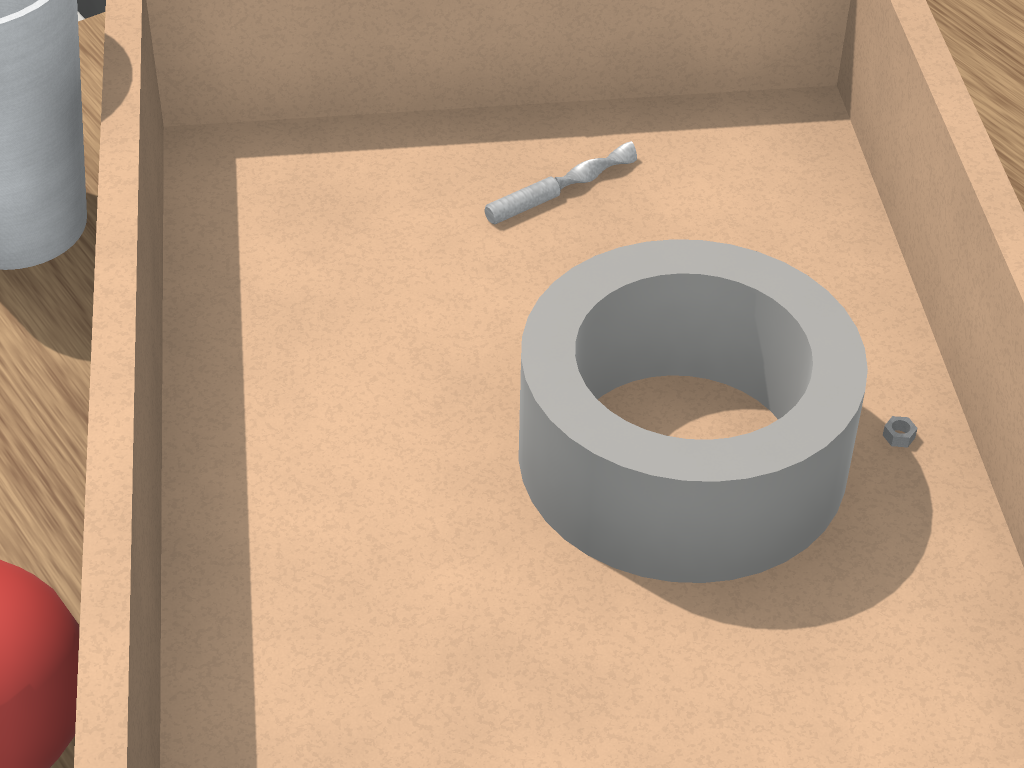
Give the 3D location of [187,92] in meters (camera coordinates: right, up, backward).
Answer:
(-0.127, 0.114, -0.781)

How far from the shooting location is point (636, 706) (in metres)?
0.597

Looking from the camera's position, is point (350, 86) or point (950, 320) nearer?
point (950, 320)

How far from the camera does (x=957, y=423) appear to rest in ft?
2.237

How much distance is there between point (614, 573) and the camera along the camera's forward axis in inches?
24.91

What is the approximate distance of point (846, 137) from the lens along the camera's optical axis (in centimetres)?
79.2

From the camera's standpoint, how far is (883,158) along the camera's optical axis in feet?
2.487

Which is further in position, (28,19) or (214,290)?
(214,290)

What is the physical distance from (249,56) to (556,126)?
124mm

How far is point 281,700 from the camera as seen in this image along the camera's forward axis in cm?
59.6

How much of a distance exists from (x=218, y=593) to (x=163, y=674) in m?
0.034

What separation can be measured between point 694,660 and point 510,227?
0.210m

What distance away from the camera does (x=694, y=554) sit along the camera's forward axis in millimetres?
621

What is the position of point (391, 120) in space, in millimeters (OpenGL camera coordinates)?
(-48, 105, -796)

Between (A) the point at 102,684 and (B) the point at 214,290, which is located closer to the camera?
(A) the point at 102,684

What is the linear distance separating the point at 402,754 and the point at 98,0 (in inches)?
76.20

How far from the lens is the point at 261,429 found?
2.214ft

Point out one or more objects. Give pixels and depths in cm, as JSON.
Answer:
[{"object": "nut", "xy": [900, 426], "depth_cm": 67.7}]
